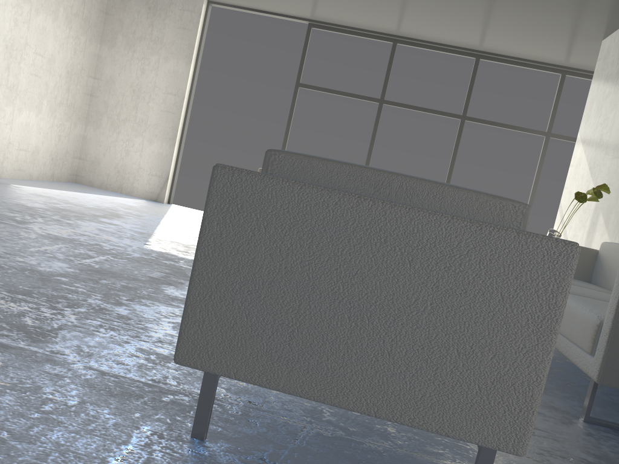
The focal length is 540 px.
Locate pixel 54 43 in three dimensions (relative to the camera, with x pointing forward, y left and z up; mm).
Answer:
(5732, 2724, 2020)

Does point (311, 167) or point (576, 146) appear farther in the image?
point (576, 146)

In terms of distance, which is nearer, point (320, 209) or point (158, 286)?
point (320, 209)

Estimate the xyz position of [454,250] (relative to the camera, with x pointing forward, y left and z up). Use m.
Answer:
(1.05, -0.29, -0.04)

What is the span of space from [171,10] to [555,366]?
5779 millimetres

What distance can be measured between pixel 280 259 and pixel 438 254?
1.04 ft

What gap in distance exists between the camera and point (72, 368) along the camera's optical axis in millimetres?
1382

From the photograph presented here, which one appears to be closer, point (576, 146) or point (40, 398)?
point (40, 398)

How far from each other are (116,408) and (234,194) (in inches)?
22.4

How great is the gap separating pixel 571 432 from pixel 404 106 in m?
5.02

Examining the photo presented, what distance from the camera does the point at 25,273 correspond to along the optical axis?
215 centimetres

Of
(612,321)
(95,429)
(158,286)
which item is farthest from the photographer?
(158,286)

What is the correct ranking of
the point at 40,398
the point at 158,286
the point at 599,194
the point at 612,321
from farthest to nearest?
the point at 599,194
the point at 158,286
the point at 612,321
the point at 40,398

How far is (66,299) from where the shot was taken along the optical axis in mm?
1933

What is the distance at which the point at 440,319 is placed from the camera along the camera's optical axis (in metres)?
1.06

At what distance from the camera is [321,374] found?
110cm

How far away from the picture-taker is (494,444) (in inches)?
41.9

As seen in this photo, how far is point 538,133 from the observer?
6.08 metres

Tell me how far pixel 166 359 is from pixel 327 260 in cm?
75

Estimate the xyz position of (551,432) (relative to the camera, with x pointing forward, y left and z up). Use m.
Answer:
(1.68, -0.76, -0.63)

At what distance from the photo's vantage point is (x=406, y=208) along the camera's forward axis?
106 centimetres

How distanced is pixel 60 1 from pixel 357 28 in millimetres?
3245

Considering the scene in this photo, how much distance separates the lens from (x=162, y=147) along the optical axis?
21.3ft
